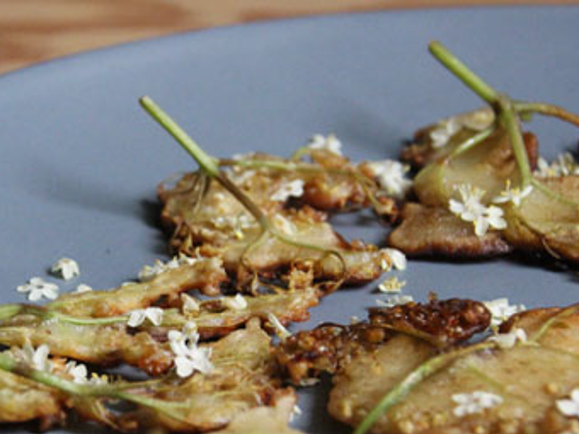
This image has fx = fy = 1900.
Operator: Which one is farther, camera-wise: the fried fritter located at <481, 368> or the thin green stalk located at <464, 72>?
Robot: The thin green stalk.
